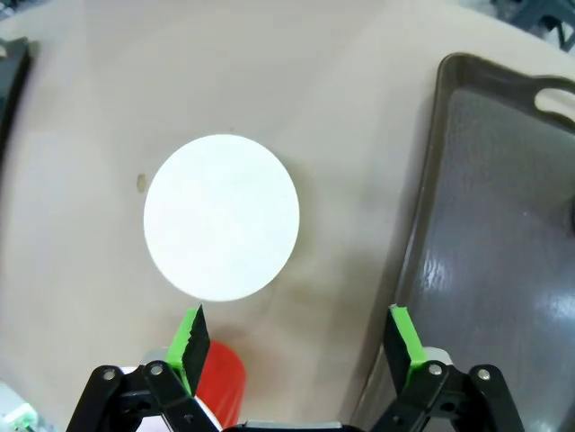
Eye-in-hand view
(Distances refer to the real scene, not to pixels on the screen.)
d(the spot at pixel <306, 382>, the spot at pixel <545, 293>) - 22.5 cm.
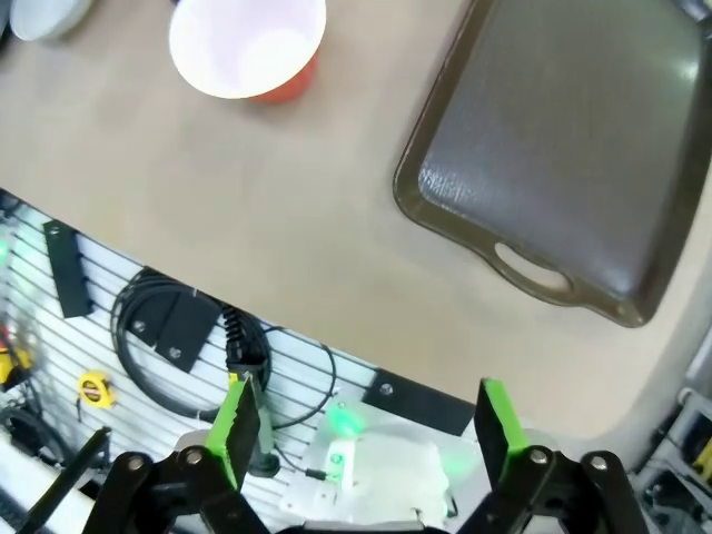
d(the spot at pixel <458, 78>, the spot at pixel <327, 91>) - 11.0 cm.
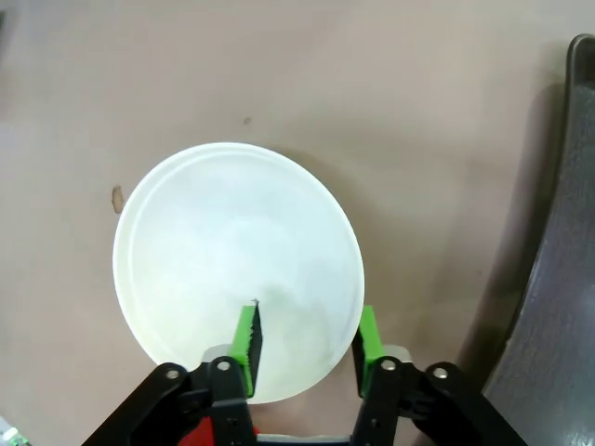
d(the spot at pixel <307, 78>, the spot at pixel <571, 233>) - 16.9 cm.
